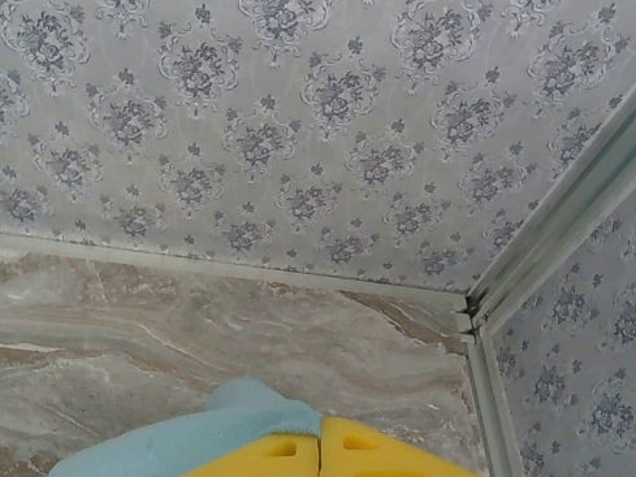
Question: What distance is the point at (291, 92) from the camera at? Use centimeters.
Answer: 42.5

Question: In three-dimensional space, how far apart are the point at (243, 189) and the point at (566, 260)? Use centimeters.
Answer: 34.0

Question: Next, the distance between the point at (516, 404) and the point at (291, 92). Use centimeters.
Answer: 42.5

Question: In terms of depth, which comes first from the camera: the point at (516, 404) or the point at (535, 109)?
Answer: point at (535, 109)

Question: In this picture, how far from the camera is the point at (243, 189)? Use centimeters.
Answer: 50.5

